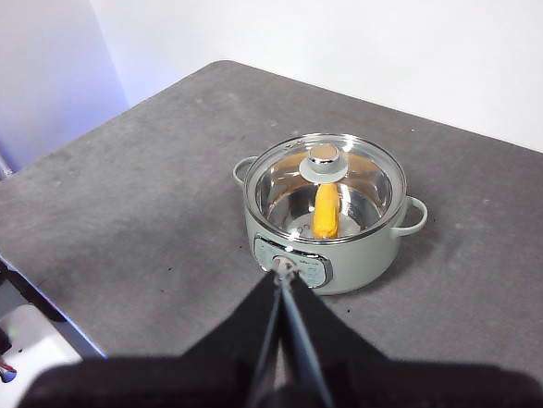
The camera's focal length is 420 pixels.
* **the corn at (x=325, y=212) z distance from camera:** 0.627 meters
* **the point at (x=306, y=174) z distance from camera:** 0.584 meters
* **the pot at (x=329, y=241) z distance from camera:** 0.536 meters
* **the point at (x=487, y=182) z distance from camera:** 0.769 meters
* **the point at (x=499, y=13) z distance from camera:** 0.723 meters
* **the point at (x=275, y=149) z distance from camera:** 0.674 meters
